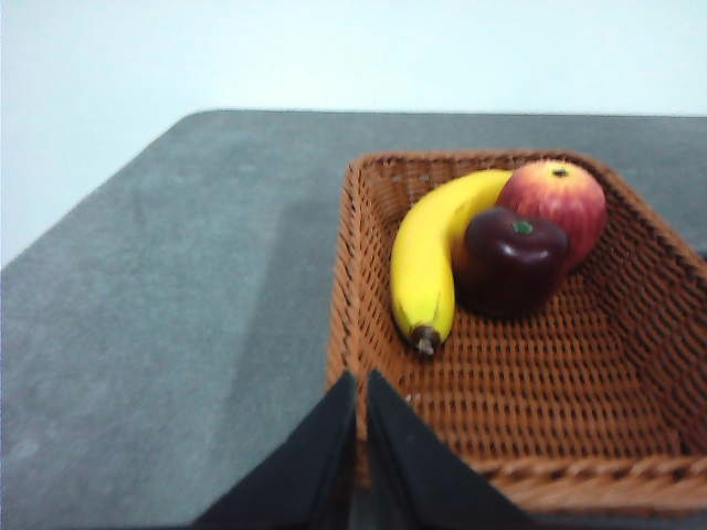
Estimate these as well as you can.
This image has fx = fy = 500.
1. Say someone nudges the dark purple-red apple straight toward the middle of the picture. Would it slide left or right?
Left.
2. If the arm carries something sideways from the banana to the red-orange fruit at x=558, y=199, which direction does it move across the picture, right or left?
Right.
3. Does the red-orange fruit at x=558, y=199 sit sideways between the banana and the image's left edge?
No.
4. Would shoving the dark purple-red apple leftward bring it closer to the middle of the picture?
Yes.
